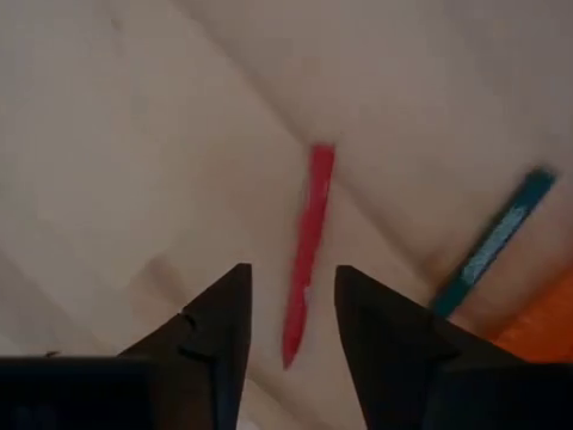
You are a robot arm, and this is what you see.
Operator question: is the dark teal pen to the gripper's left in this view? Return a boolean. False
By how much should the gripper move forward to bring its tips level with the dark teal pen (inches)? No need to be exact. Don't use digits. Two inches
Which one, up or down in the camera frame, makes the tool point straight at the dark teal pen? Up
